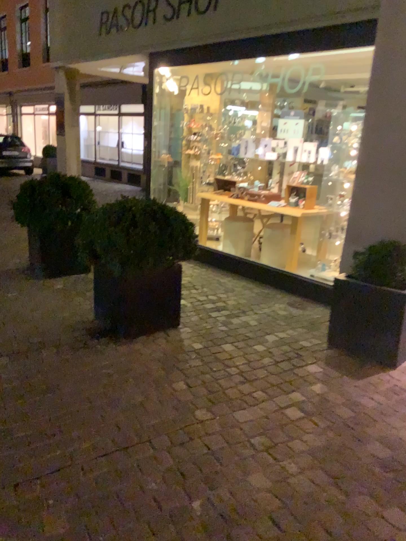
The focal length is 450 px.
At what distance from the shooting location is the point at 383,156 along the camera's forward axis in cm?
347

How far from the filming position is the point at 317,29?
3779 mm

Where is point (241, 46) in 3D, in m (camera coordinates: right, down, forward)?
(0.38, -2.13, 4.36)

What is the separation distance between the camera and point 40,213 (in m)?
4.31

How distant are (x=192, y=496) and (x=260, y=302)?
2474 mm

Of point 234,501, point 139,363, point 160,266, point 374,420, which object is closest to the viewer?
point 234,501

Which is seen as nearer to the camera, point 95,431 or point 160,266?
point 95,431

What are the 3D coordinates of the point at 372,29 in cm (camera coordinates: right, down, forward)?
(132, -182, 345)

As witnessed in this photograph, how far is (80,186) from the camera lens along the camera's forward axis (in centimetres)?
451

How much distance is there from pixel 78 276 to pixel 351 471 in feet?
11.1

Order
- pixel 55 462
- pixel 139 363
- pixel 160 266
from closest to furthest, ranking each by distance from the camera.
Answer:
pixel 55 462 < pixel 139 363 < pixel 160 266

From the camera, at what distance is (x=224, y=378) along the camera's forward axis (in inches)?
109

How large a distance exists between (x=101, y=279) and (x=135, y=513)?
1698 millimetres

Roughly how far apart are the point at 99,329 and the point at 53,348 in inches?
13.9

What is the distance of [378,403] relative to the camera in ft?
8.27

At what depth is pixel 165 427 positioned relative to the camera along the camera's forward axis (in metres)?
2.25

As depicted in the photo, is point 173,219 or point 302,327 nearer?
point 173,219

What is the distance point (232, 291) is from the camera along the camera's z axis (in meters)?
4.40

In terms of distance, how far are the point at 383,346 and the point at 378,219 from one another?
3.62ft

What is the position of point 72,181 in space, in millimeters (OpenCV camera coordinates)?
(-1303, -829, 4457)

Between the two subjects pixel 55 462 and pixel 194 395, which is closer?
pixel 55 462

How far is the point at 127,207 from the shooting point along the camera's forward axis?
122 inches

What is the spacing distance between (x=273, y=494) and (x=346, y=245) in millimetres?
2403
